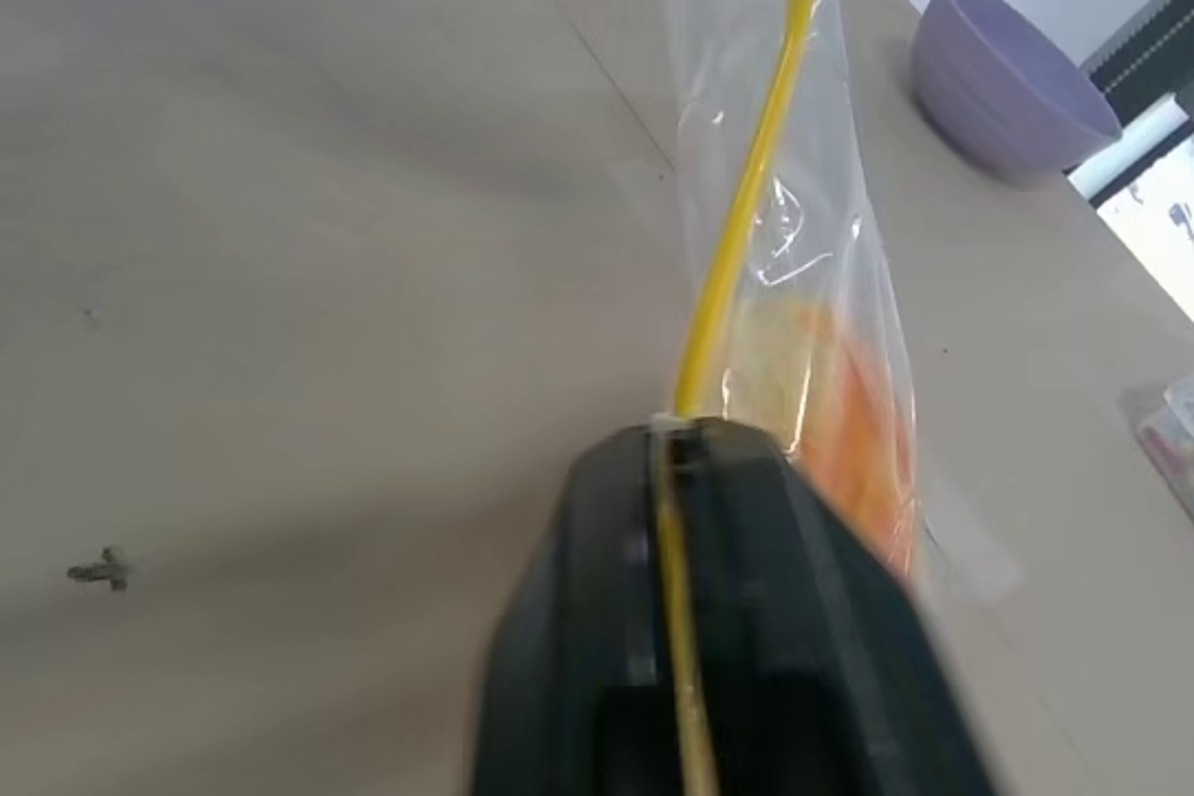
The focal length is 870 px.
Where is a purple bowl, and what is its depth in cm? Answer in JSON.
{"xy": [1007, 98], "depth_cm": 43.1}
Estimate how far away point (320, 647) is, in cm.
13.5
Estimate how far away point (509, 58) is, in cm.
26.4
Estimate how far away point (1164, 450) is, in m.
0.362
